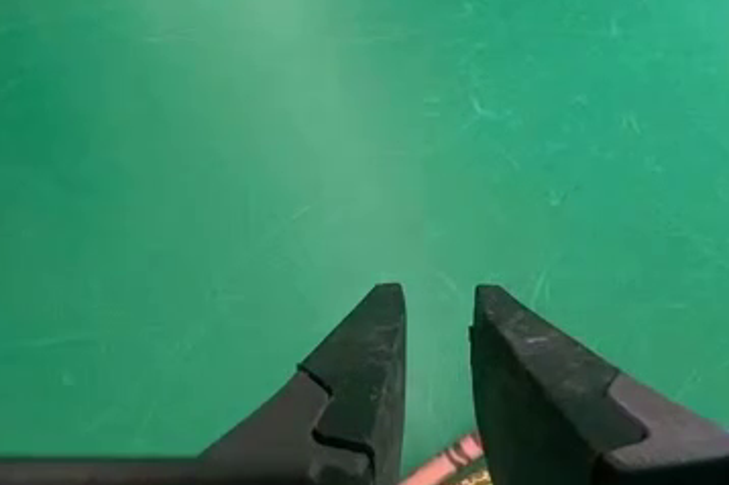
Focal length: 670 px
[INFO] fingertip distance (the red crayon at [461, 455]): 14.3 cm
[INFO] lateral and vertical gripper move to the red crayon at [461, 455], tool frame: right by 1.6 cm, then down by 10.8 cm
